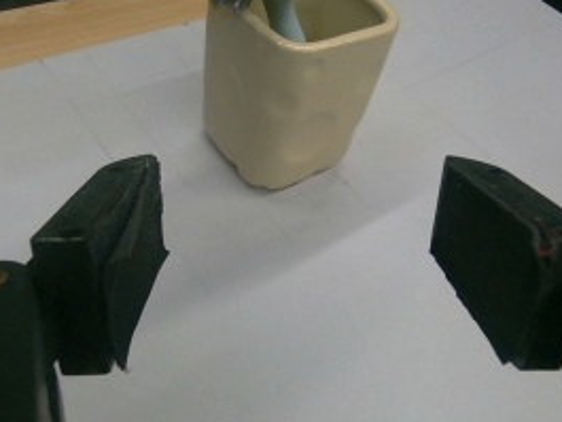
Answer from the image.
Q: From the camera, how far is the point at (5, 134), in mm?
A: 286 mm.
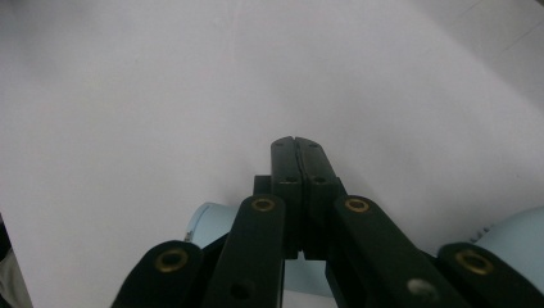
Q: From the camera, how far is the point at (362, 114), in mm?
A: 146 mm.
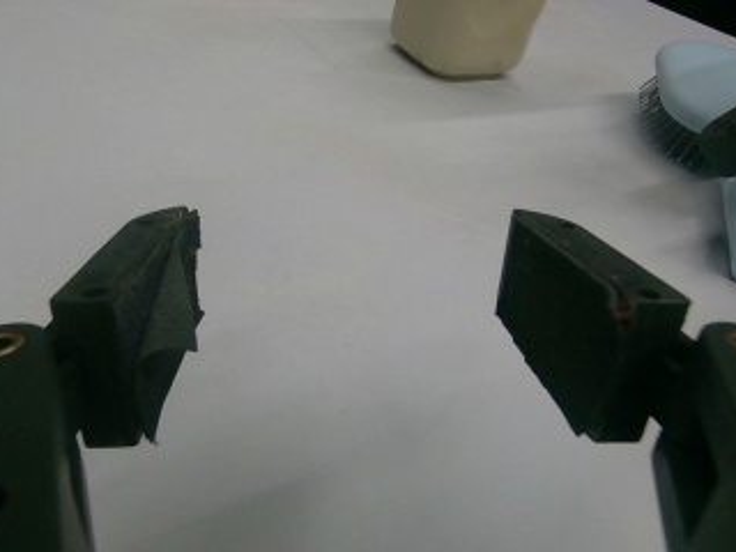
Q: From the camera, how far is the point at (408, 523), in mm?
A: 127 mm.
